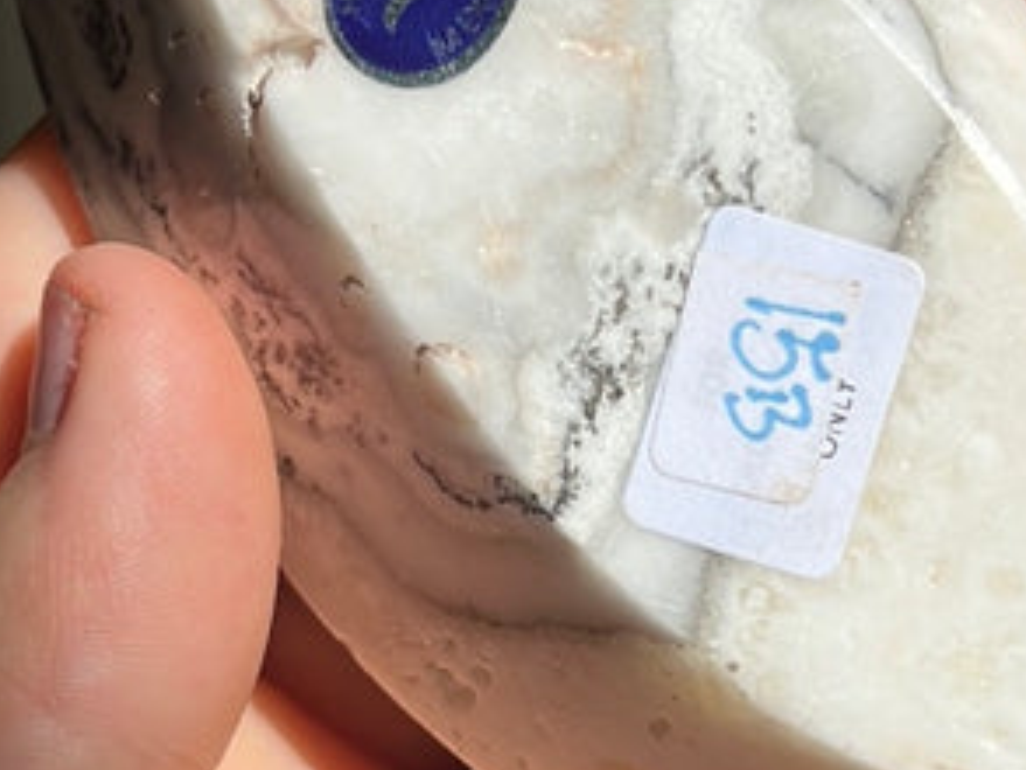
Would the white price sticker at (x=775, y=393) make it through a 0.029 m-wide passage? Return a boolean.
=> true
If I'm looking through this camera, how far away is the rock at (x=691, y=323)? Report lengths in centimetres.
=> About 25.9 cm from the camera.
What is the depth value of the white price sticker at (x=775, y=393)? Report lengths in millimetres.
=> Its depth is about 258 mm.
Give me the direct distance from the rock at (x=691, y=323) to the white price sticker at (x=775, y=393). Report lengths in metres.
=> My estimate is 0.007 m.
